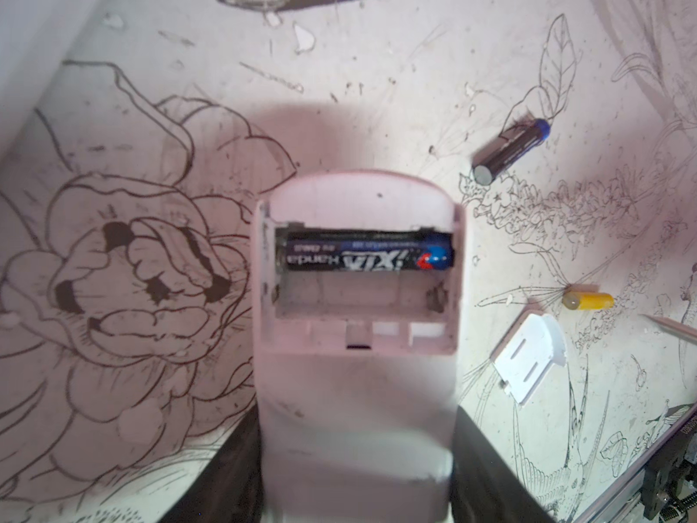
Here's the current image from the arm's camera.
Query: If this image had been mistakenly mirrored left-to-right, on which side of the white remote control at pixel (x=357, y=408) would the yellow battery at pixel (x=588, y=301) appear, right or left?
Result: Left.
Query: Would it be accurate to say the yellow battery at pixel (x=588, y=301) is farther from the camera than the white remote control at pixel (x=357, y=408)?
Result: Yes.
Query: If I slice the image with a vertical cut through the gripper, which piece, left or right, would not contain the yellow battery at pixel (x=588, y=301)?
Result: Left.
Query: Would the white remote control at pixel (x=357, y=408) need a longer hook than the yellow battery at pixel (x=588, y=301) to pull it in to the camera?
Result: No.
